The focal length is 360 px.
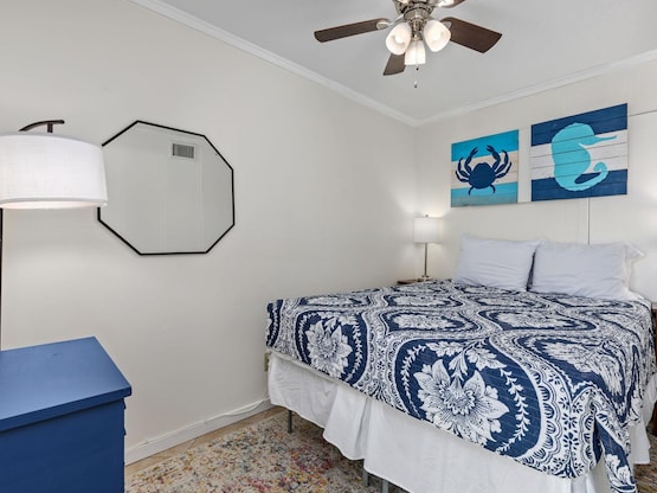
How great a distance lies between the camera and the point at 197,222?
231cm

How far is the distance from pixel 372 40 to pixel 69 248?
2.22m

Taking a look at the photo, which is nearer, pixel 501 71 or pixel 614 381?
pixel 614 381

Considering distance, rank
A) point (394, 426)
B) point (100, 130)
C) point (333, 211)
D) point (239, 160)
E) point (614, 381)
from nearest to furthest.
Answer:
point (614, 381), point (394, 426), point (100, 130), point (239, 160), point (333, 211)

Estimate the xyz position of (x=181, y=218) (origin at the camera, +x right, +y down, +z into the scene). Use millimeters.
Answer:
(-895, -170, 2253)

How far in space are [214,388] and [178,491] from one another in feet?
2.18

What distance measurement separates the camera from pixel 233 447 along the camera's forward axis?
7.12 ft

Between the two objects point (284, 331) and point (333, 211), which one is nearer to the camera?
point (284, 331)

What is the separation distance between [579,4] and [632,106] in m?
1.11

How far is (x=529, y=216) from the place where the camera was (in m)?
3.16

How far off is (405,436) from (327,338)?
1.87ft

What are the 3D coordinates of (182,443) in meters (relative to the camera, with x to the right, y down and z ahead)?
(-0.88, 1.19, 2.23)

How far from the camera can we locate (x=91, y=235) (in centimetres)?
194

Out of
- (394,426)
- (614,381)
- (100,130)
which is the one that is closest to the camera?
(614,381)

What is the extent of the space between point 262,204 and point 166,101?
868 millimetres

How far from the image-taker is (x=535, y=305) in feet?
7.16

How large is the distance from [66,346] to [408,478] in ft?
4.74

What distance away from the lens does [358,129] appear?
11.1 ft

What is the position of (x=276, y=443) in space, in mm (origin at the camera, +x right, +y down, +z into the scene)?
(-311, 1192, 2195)

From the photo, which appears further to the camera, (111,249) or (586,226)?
(586,226)

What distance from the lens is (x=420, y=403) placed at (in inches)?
53.7

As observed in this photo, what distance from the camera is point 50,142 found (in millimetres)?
1184

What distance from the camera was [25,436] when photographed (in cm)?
89
